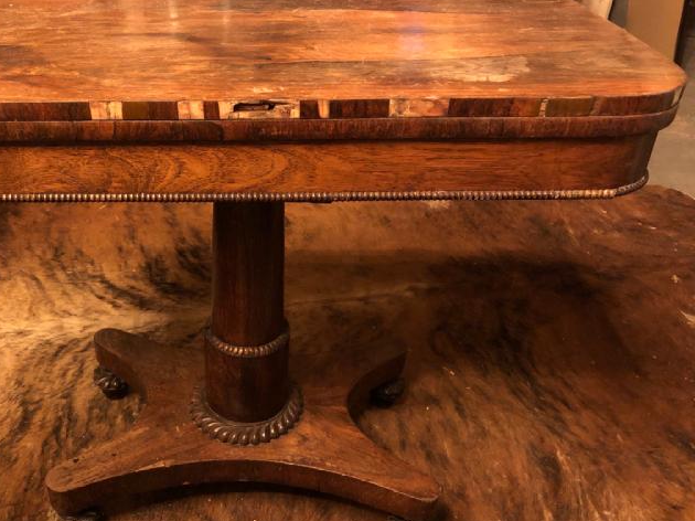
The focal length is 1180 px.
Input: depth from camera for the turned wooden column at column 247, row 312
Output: Seen from the camera, the turned wooden column at column 247, row 312 lies at a depth of 1446 millimeters.
